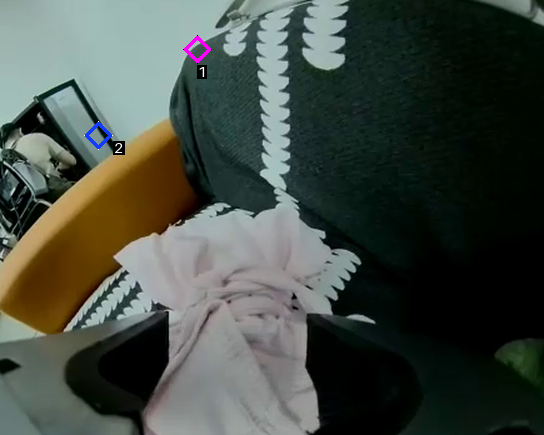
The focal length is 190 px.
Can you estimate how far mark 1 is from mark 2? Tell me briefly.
The direct distance between mark 2 and mark 1 works out to 147.9cm.
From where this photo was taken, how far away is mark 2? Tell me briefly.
The camera is separated from mark 2 by 102.0cm.
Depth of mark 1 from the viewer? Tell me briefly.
In camera coordinates, mark 1 has a depth of 25.0cm.
